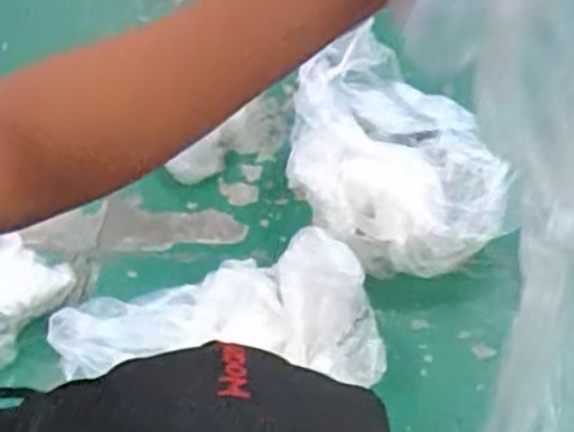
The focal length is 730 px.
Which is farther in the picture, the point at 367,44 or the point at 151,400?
the point at 367,44

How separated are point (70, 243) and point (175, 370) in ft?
2.27

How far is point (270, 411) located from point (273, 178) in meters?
0.73

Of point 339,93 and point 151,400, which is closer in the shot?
point 151,400

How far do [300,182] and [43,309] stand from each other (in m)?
0.35

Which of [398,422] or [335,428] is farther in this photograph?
[398,422]

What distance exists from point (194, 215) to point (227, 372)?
2.312 feet

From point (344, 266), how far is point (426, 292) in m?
0.20

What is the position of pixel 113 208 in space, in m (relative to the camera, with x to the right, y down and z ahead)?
(-0.242, -0.010, 1.029)

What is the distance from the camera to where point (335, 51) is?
106.2 centimetres

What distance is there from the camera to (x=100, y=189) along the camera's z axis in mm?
409

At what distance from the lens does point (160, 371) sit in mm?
365

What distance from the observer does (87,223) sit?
1.03 meters

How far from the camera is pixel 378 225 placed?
0.92 metres

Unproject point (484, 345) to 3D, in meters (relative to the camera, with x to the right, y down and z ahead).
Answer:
(0.241, 0.157, 0.882)

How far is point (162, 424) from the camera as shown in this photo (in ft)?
1.18

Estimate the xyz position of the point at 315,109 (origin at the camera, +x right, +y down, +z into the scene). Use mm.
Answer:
(38, -140, 968)

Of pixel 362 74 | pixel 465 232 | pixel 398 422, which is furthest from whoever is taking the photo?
pixel 362 74

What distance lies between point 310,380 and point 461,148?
65.3cm

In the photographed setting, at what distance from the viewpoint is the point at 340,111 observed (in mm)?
1001

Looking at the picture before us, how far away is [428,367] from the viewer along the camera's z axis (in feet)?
2.82

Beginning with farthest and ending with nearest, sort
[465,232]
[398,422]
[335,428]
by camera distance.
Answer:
1. [465,232]
2. [398,422]
3. [335,428]

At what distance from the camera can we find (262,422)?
1.174ft
